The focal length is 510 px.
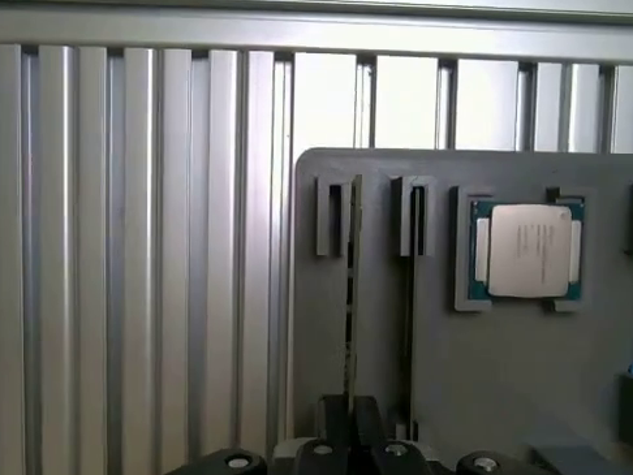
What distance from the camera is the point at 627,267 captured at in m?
0.250

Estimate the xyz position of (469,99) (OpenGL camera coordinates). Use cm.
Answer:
(7.4, 6.7, -25.4)

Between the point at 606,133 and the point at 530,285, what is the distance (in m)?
0.092

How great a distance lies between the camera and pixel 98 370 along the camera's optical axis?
243mm

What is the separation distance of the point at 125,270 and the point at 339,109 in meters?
0.129

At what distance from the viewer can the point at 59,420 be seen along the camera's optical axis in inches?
9.50

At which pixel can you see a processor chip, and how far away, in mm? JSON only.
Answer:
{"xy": [529, 250], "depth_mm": 233}

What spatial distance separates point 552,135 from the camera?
256 millimetres

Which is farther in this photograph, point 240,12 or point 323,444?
point 240,12

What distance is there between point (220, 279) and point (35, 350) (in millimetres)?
97

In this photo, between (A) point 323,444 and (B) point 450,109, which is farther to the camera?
(B) point 450,109

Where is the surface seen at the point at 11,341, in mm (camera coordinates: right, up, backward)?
(-148, -50, -241)

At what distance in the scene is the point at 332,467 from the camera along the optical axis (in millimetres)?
99

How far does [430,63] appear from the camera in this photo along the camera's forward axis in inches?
9.97

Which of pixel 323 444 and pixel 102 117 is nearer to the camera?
pixel 323 444

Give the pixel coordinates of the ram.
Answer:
[348,323]

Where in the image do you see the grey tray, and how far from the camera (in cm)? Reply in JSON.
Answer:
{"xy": [448, 375], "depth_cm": 24.5}

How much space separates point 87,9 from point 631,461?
1.132ft

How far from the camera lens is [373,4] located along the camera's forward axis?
0.821 feet

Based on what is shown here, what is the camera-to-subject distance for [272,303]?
24.9 cm
